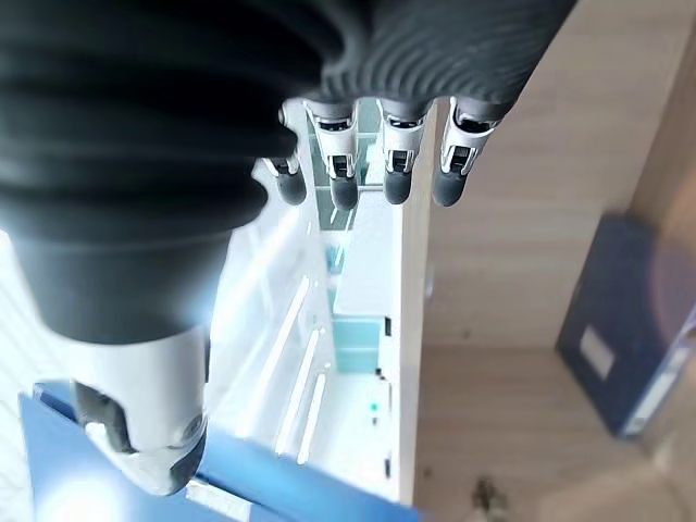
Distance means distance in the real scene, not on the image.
the spot at (116, 458) / the spot at (91, 390) distance: 2.3cm.
distance between the spot at (299, 185) and the spot at (178, 302): 13.4cm.
dist the spot at (437, 183) to the spot at (545, 29): 10.9cm.
camera proximity the spot at (437, 183) vs the spot at (338, 81): The spot at (338, 81).
estimated depth of the spot at (545, 29): 6.9cm.
distance to the spot at (299, 185) minus distance to the spot at (178, 302): 12.2cm.
